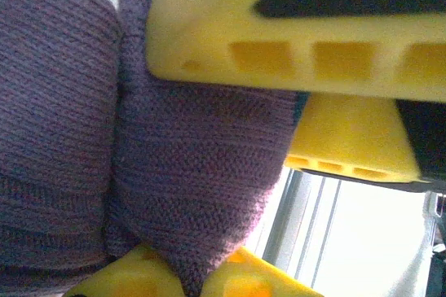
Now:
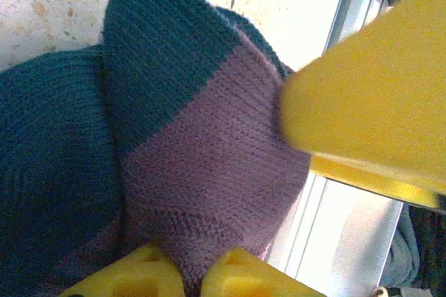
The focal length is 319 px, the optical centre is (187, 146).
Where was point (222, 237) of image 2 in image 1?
moved
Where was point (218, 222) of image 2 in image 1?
moved
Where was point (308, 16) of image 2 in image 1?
hidden
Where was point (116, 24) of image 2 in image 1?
moved
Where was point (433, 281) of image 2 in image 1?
out of view
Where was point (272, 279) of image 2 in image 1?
on the gripper
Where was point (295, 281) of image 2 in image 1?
on the gripper
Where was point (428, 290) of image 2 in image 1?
out of view
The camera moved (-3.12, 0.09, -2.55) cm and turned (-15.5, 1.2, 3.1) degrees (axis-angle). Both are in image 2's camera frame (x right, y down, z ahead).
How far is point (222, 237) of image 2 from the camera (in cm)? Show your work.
Match in image 1: it moved, so can't triangulate
Depth by eye ≈ 7.6 cm
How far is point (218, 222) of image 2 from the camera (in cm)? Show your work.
Match in image 1: it moved, so can't triangulate
Depth by eye ≈ 7.6 cm
